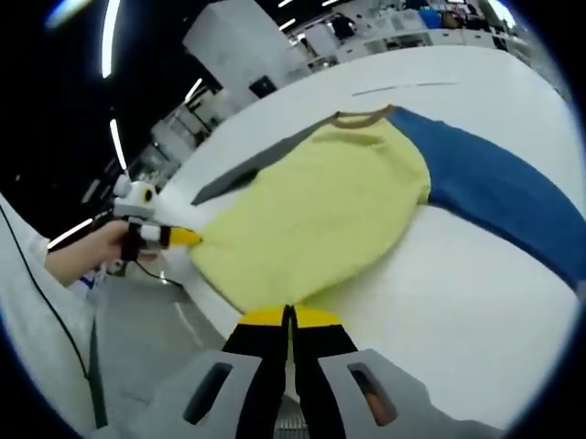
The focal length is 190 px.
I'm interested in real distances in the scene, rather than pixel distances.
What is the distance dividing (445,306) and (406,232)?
0.08m

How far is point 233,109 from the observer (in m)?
3.11

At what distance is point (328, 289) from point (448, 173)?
17.7cm

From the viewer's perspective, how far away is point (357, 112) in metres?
0.34

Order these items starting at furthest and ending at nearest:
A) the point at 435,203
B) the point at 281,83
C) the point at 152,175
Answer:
1. the point at 152,175
2. the point at 281,83
3. the point at 435,203

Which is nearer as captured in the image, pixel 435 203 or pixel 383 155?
pixel 435 203

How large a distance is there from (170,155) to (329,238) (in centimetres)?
618.2

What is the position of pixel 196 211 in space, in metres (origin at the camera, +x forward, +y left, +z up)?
(0.505, 0.263, 0.024)

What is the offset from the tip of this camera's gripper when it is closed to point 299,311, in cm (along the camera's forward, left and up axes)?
(-2.6, 0.6, 0.4)

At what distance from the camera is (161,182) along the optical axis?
192.34 inches

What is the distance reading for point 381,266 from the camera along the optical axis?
153 millimetres

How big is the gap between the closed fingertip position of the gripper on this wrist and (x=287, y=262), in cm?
7.9

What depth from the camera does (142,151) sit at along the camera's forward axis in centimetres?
420.2

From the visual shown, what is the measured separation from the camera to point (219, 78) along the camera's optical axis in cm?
255.2

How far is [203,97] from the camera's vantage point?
3.85 metres

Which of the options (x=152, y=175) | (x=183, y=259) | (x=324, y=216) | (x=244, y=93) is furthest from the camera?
(x=152, y=175)

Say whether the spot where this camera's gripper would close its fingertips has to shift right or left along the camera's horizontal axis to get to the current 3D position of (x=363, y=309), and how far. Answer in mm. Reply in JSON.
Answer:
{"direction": "right", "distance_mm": 49}

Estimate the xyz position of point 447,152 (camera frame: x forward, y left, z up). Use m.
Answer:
(0.165, -0.188, 0.081)

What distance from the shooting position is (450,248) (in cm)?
12.1

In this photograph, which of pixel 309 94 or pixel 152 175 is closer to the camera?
pixel 309 94

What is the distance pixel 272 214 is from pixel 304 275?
0.11m

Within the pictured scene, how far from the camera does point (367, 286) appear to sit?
5.91 inches

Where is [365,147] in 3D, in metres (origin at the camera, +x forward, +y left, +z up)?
(0.248, -0.108, 0.103)

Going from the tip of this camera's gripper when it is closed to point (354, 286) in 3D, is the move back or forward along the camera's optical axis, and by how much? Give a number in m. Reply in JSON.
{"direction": "forward", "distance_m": 0.029}

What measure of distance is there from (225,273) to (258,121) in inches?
28.73

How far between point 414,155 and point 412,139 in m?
0.04

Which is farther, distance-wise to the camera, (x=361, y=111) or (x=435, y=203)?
(x=361, y=111)
